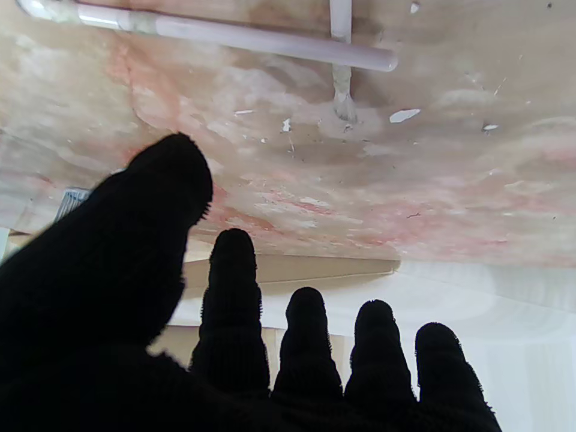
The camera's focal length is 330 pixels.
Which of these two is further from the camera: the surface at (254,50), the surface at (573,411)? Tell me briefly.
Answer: Looks like the surface at (573,411).
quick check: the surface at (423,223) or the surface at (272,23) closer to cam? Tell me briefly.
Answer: Closer: the surface at (272,23)
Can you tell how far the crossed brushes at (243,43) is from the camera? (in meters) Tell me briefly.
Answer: 0.146 meters from the camera.
